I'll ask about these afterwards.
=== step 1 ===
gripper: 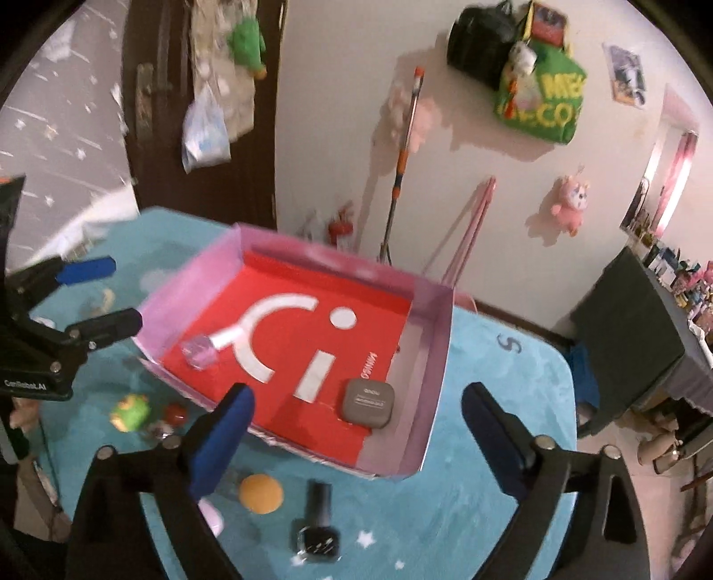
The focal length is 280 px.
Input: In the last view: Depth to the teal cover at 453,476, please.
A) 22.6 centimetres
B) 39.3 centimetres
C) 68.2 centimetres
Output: A
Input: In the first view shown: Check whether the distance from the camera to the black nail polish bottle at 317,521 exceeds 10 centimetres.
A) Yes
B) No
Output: A
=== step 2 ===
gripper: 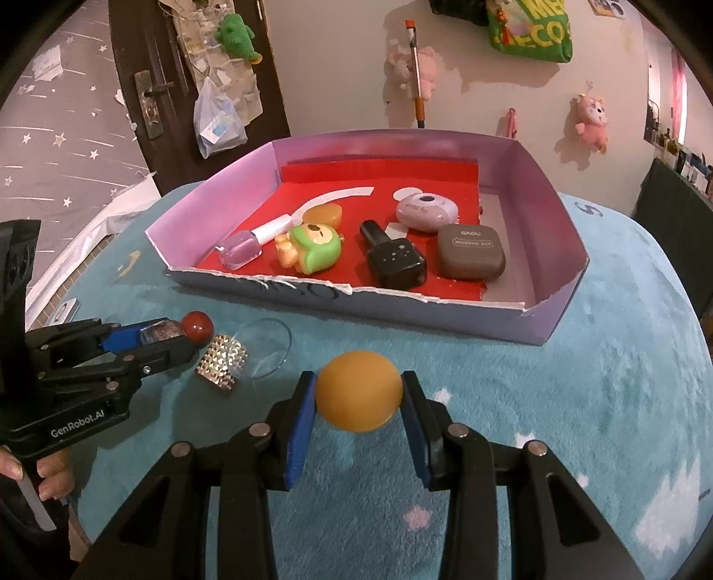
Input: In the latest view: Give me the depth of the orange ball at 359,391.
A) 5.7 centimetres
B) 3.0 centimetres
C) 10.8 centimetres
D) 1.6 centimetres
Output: C
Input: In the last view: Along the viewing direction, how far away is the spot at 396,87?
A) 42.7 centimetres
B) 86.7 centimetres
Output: B
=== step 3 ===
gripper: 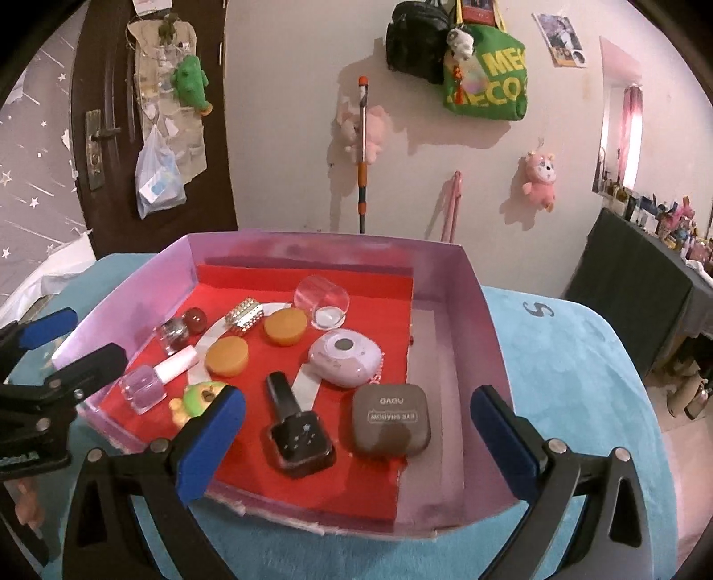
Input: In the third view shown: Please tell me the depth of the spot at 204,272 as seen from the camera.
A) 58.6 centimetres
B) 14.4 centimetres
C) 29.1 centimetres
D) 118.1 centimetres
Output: C
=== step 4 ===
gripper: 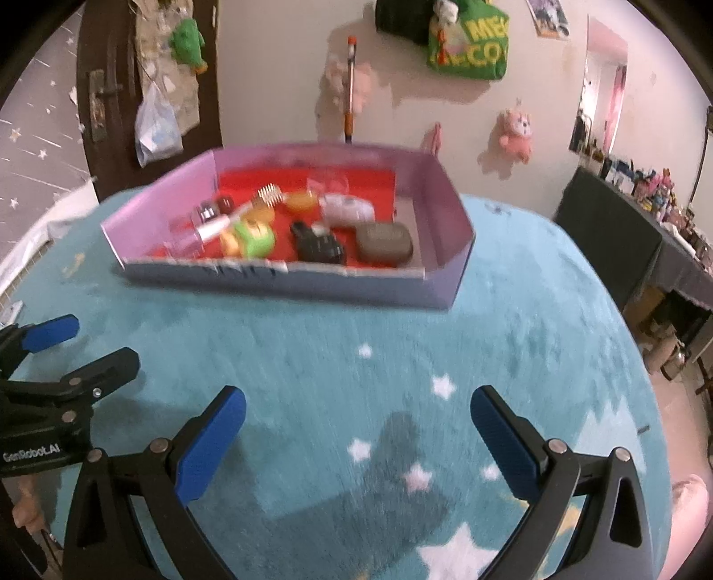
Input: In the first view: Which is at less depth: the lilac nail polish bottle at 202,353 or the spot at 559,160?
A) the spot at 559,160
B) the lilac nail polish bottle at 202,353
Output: B
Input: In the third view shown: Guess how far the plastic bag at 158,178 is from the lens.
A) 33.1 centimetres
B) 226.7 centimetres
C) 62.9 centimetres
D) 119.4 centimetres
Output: C
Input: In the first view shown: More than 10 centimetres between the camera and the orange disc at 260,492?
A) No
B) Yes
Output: B
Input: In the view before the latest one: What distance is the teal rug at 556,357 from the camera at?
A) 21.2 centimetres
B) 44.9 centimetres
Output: A
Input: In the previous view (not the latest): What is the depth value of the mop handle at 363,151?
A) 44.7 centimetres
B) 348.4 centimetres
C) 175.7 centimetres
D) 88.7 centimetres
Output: D
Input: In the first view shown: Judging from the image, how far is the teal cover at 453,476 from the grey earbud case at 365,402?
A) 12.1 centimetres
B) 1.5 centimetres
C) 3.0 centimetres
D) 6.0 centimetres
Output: A
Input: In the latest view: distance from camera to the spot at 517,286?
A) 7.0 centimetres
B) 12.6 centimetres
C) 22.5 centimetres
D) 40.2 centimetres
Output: C
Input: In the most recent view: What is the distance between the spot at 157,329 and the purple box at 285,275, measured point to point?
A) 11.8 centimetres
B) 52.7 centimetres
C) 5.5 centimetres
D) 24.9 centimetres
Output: A
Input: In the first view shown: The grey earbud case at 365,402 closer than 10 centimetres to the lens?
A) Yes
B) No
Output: B
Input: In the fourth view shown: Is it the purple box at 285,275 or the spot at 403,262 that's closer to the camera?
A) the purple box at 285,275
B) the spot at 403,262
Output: A
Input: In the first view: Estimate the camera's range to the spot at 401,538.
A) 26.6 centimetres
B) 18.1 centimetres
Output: B
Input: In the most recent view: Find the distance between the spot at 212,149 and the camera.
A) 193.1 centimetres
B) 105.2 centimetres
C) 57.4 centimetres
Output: B
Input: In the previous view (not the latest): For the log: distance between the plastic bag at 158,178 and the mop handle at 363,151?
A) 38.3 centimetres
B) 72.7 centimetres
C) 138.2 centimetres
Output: B
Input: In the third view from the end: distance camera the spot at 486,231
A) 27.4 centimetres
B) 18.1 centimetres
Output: B
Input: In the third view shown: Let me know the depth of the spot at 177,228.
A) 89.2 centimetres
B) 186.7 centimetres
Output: A
